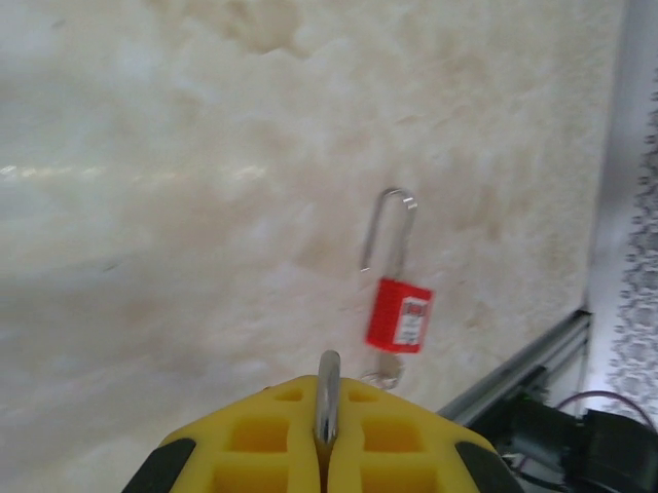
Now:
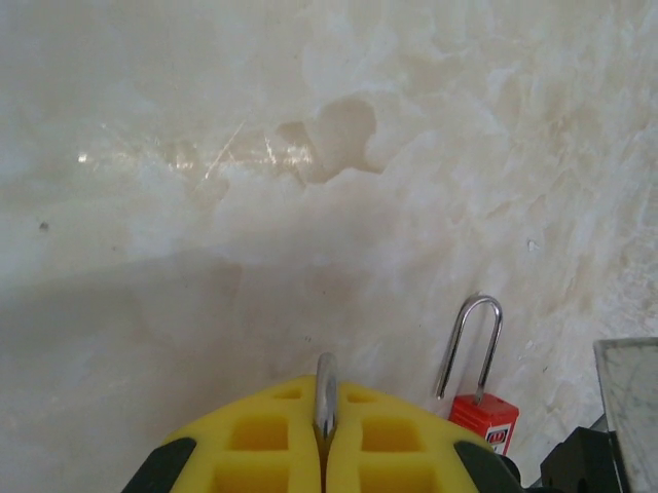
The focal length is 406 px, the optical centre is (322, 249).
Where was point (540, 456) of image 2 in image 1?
[465, 369]
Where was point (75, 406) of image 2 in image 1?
[73, 171]
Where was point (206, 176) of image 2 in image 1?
[174, 22]
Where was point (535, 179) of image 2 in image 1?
[436, 104]
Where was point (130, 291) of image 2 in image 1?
[117, 92]
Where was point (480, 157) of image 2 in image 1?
[387, 71]
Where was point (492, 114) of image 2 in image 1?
[395, 39]
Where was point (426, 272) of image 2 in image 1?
[347, 153]
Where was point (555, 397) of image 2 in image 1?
[474, 314]
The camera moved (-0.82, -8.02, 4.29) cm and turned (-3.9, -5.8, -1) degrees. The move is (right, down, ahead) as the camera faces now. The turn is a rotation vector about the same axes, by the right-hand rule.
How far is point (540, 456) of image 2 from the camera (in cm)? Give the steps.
Same point in image 1: (465, 369)
Lens distortion: small
Corrected for the turn = (465, 369) rotated by (3.9, 5.8, 1) degrees = (508, 347)
Parallax in y = 347 - 456 = -109 px
Pixels from centre = 347 - 249 = 98 px
Depth = (focal length × move down - pixels from centre × move ahead) / parallax = (406 × (-8.02) - 98 × 4.29) / (-109) = (-3256.12 - 420.42) / (-109) = -3676.54 / (-109) = 33.7 cm
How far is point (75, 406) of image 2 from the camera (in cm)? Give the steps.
Same point in image 1: (73, 171)
Lens distortion: small
Corrected for the turn = (73, 171) rotated by (3.9, 5.8, 1) degrees = (125, 143)
Parallax in y = 143 - 406 = -263 px
Pixels from centre = 143 - 249 = -106 px
Depth = (focal length × move down - pixels from centre × move ahead) / parallax = (406 × (-8.02) - (-106) × 4.29) / (-263) = (-3256.12 - (-454.74)) / (-263) = -2801.38 / (-263) = 10.7 cm
